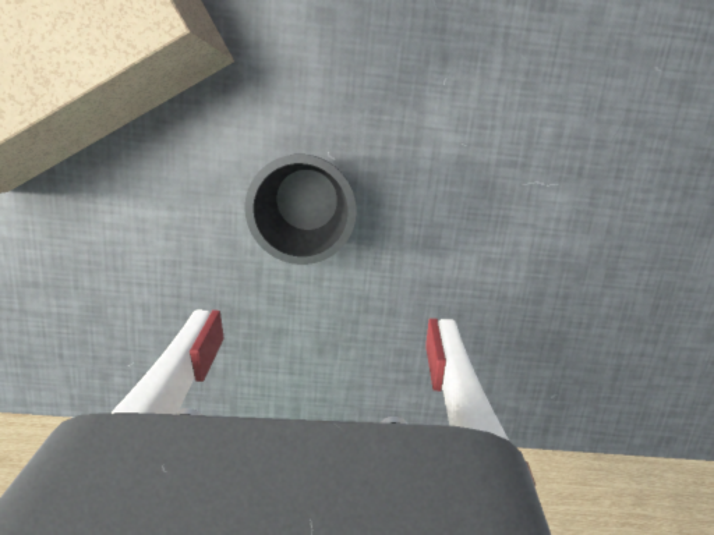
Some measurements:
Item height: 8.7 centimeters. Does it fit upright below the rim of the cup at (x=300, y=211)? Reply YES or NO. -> NO.
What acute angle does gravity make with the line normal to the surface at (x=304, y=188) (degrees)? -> 0°.
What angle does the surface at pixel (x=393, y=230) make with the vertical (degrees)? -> 90°.
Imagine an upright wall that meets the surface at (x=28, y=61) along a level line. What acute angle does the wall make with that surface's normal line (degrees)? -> 0°.
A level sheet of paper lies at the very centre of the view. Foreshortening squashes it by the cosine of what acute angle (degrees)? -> 17°.
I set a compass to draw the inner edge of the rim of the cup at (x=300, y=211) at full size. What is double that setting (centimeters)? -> 5.4 centimeters.
